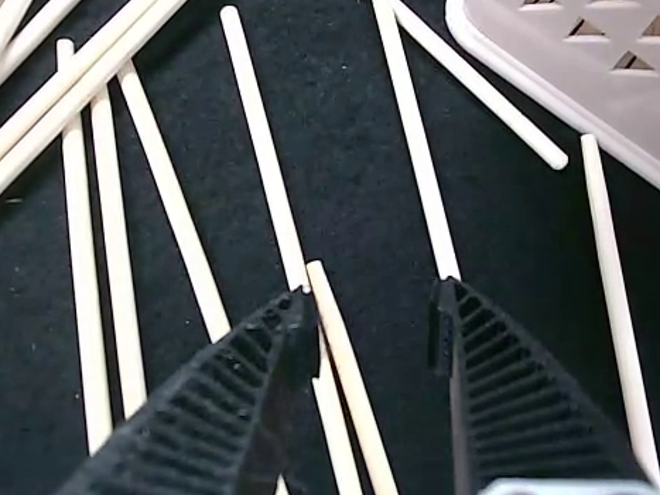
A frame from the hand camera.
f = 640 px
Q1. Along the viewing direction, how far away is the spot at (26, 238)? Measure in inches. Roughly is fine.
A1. 7

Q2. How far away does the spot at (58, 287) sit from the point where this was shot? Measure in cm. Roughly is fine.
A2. 18

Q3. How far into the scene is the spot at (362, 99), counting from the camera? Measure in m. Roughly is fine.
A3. 0.19

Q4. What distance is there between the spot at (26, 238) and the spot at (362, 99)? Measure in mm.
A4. 102

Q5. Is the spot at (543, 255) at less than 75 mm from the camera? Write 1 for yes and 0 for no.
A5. 0

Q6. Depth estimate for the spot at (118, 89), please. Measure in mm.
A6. 193

